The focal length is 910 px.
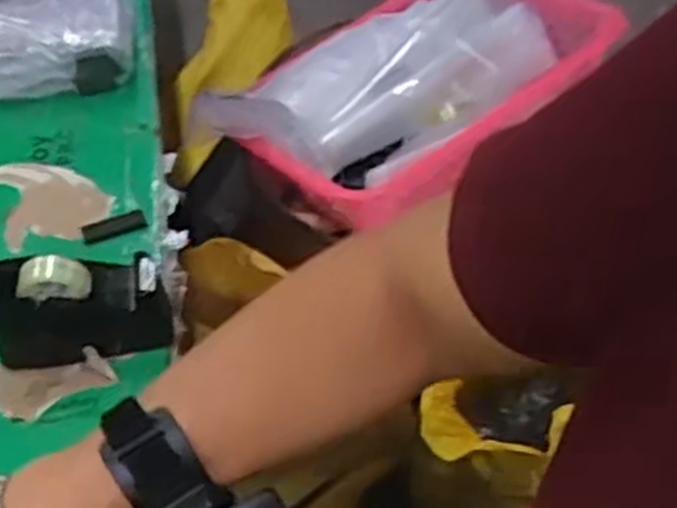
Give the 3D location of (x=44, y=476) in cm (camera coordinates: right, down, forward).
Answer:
(-13.2, 10.0, 39.5)

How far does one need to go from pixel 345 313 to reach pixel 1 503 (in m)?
0.174

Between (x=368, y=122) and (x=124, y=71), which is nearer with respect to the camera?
(x=124, y=71)

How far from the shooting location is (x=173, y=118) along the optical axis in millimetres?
1195

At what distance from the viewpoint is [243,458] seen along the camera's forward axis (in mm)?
407

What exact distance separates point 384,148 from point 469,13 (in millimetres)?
159

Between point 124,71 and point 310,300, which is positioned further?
point 124,71

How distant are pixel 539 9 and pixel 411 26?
13.2 centimetres

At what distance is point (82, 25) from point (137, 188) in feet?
0.481

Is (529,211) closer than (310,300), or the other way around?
(529,211)

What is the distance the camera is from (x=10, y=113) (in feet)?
2.396

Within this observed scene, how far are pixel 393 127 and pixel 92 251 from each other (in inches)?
13.75

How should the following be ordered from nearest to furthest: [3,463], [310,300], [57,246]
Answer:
1. [310,300]
2. [3,463]
3. [57,246]

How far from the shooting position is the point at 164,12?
1.695m

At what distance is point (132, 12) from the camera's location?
764mm

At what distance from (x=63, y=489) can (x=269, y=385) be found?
102 mm

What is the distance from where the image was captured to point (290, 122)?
33.99 inches

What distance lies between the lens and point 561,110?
326 mm

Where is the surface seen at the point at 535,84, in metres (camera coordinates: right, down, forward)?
(0.176, -0.151, 0.843)

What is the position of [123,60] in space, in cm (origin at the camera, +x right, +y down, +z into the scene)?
(-17.2, -15.3, 72.4)

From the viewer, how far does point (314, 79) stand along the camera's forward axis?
89.1cm

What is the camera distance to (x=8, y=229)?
26.06 inches

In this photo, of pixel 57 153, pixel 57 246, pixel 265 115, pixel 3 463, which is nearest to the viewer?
pixel 3 463
